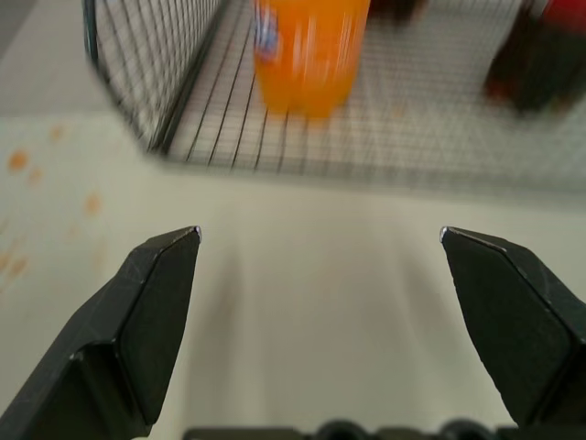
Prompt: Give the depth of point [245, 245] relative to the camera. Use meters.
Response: 0.176 meters

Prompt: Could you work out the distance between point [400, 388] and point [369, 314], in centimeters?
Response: 3.2 centimeters

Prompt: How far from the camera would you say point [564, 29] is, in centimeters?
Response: 19.0 centimeters

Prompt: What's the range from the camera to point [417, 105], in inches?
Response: 10.3 inches

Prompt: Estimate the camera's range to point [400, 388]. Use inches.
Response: 5.4 inches

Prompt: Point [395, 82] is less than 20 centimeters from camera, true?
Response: no

